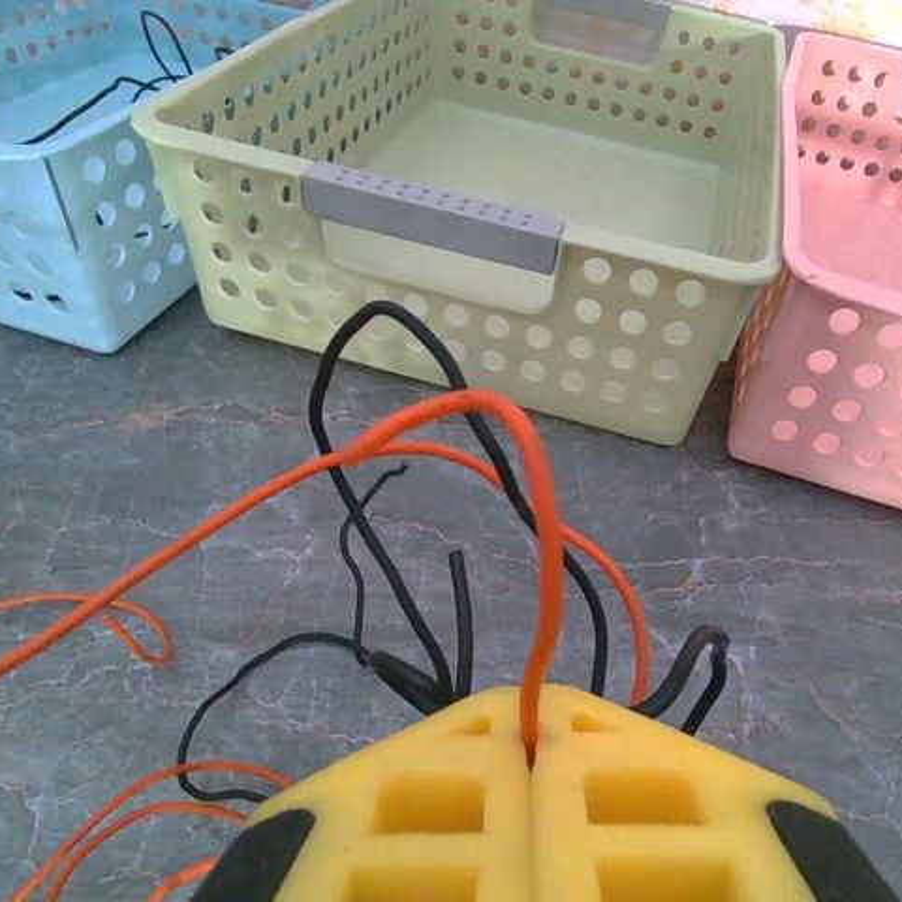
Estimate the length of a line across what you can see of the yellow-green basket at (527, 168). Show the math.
Physical size ≈ 20.8 cm
Opposite edges: (171, 89), (779, 252)
Size in the image = √((779 - 171)² + (252 - 89)²) = 629 px
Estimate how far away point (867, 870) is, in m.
0.055
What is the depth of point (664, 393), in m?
0.253
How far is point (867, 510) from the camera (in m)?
0.265
